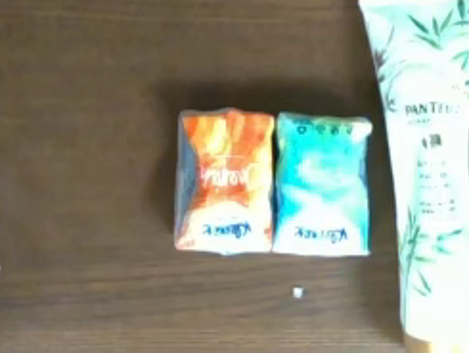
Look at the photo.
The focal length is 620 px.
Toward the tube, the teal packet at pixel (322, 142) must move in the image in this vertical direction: up.
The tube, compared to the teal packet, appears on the right side in the image.
